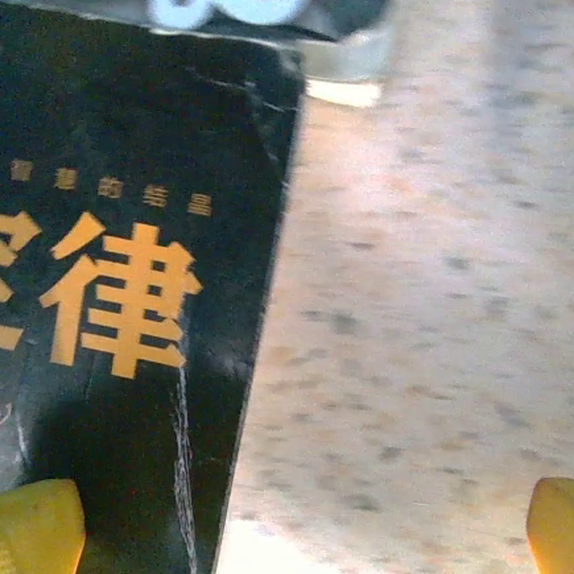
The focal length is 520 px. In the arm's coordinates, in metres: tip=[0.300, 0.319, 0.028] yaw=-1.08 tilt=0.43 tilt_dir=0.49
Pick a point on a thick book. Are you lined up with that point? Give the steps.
Thick book: pixel (79, 174)
Where the gripper would land: (304, 479)
Offset right in the picture ≈ -0.041 m
Offset up in the picture ≈ 0.061 m
Picture right, in the arm's axes = (cos(yaw), sin(yaw)) = (cos(-1.08), sin(-1.08)) = (0.471, -0.882)
Picture up, in the arm's axes = (-sin(yaw), cos(yaw)) = (0.882, 0.471)
Move = offset right · picture right + offset up · picture up = -0.041 · (0.471, -0.882) + 0.061 · (0.882, 0.471) = (0.034, 0.065) m
New position = tip + move = (0.300, 0.319) + (0.034, 0.065) = (0.334, 0.384) m
Length of the move = √(0.034² + 0.065²) = 0.073 m
Lined up (within 0.02 m)? 0.073 ≥ 0.02, so no
